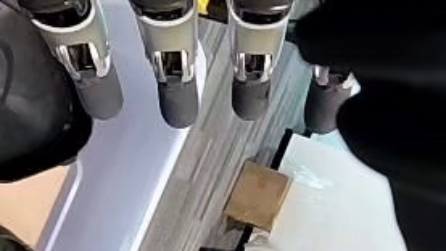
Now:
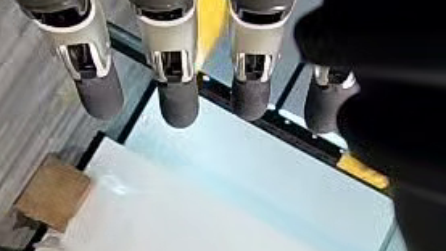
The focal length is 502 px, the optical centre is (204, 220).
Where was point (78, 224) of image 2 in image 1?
[281, 221]
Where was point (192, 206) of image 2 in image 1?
hidden
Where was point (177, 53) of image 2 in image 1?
on the gripper
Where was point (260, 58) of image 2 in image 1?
on the gripper
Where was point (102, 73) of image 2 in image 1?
on the gripper
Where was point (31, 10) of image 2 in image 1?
on the gripper
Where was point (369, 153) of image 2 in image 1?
on the gripper
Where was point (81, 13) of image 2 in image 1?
on the gripper
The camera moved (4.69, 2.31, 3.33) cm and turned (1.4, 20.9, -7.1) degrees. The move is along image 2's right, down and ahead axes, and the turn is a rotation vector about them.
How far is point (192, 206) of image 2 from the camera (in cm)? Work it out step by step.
In image 1: hidden, so can't triangulate
Depth by eye ≈ 171.9 cm
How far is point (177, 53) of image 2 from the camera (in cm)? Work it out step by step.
In image 1: it moves with the camera, so can't triangulate
Depth by eye ≈ 15.5 cm
